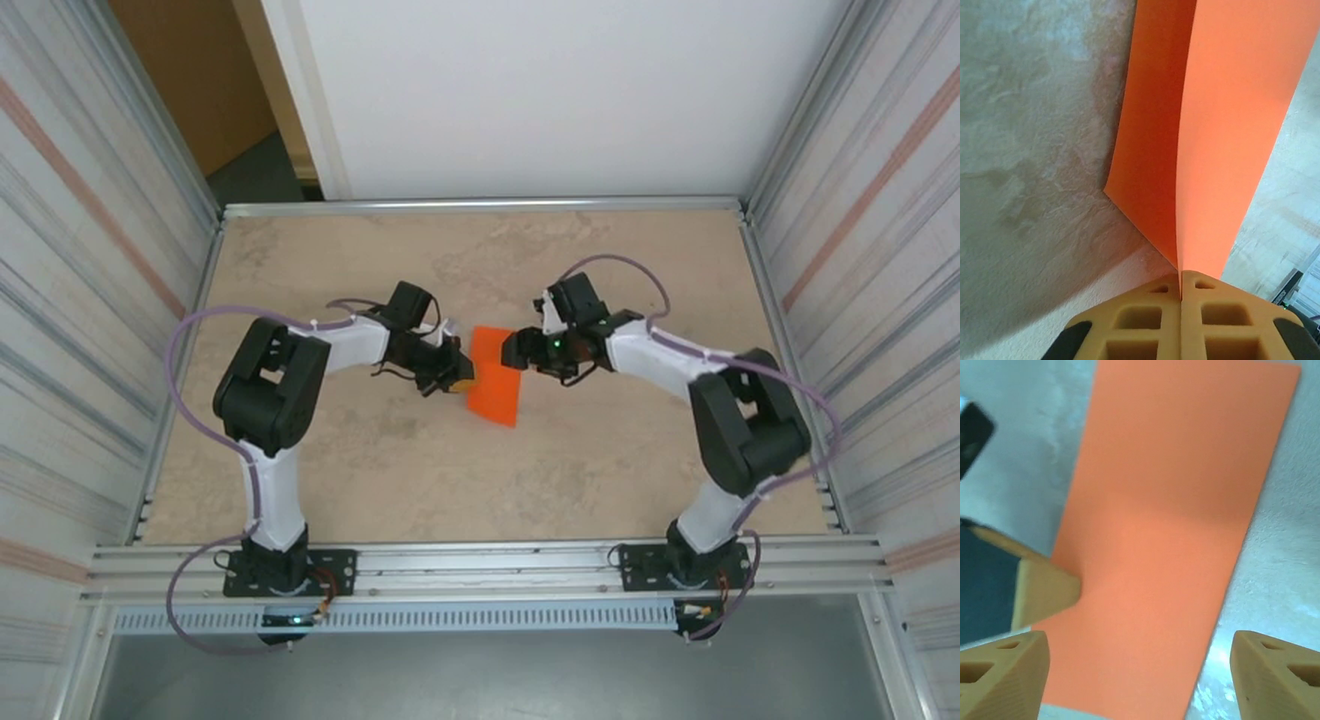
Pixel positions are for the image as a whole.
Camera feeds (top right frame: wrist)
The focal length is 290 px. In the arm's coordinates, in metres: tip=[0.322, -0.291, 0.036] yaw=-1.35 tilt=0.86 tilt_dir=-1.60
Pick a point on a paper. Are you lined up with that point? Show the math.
Paper: pixel (1240, 127)
Where the gripper would land if it went straight down: (1139, 252)
Gap right in the image ≈ 0.054 m
Gap up in the image ≈ 0.030 m
Image right, in the arm's axes = (cos(yaw), sin(yaw)) = (cos(-1.35), sin(-1.35)) = (0.219, -0.976)
Image up, in the arm's axes = (-sin(yaw), cos(yaw)) = (0.976, 0.219)
Move = gap right · image right + gap up · image up = 0.054 · (0.219, -0.976) + 0.030 · (0.976, 0.219) = (0.041, -0.046) m
Target = tip + move = (0.322, -0.291) + (0.041, -0.046) = (0.363, -0.337) m
Distance to move = √(0.041² + (-0.046)²) = 0.062 m
Lined up (within 0.02 m)? 0.062 ≥ 0.02, so no
